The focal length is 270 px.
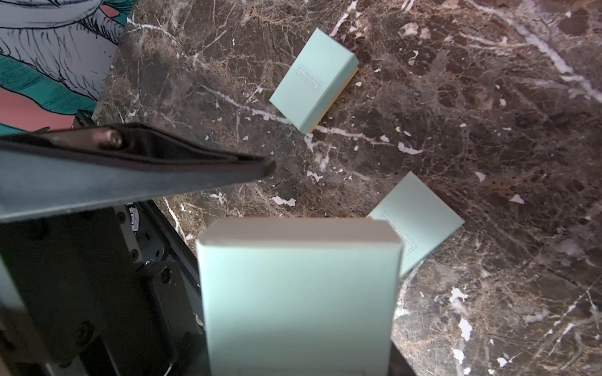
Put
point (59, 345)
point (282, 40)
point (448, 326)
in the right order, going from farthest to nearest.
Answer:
point (282, 40), point (448, 326), point (59, 345)

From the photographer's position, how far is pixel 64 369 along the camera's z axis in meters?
0.097

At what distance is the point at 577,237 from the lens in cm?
18.4

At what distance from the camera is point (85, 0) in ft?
1.612

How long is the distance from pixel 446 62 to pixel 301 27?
16.0cm

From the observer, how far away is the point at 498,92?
215 mm

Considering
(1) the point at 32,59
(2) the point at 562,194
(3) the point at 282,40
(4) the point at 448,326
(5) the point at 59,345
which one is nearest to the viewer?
(5) the point at 59,345

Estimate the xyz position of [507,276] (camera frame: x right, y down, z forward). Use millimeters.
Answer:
(153, 62, 199)

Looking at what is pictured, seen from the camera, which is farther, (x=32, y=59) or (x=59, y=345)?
(x=32, y=59)

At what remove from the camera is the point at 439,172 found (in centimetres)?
22.8

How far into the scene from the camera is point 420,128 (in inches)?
9.41

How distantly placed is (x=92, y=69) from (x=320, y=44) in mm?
543

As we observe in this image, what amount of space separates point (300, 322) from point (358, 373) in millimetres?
22

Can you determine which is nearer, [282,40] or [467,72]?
[467,72]

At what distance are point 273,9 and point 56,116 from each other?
0.524 meters

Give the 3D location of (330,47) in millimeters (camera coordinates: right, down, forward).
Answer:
(27, -123, 257)

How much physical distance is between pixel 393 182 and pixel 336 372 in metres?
0.194

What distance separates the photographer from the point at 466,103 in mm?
224

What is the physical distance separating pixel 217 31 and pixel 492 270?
409mm

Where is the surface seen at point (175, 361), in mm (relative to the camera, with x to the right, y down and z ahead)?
(-69, 89, 140)

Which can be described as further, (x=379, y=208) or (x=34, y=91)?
(x=34, y=91)

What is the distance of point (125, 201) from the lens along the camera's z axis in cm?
8.0

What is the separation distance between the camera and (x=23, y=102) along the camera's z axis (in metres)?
0.495
